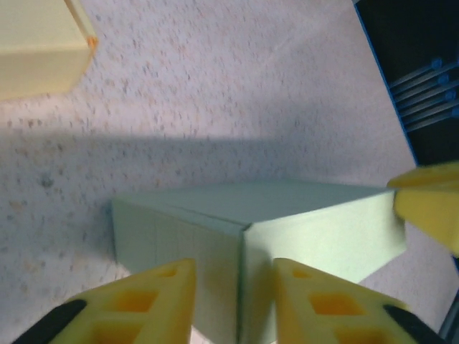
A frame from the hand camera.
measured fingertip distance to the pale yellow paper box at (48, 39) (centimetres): 13.3
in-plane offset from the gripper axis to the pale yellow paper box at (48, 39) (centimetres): left: 8.7 and up: 6.9
